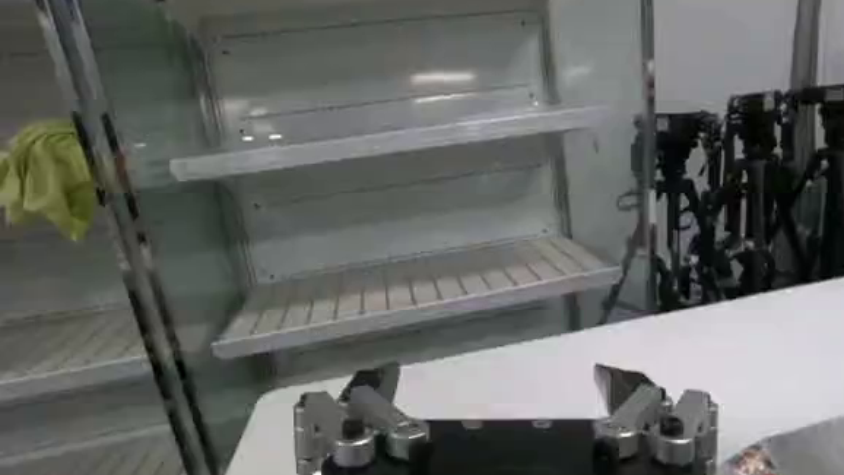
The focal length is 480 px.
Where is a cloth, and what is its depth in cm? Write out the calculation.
Pixel: (47, 183)
Edge pixels: (48, 123), (48, 218)
Apparent size = 218 - 123 = 95 px
Physical size ≈ 16.9 cm
Distance = focal length * physical size / apparent size = 480 * 16.9 / 95 = 85.4 cm
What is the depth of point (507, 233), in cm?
143.0
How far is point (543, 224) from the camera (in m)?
1.442
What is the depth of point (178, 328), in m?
0.885
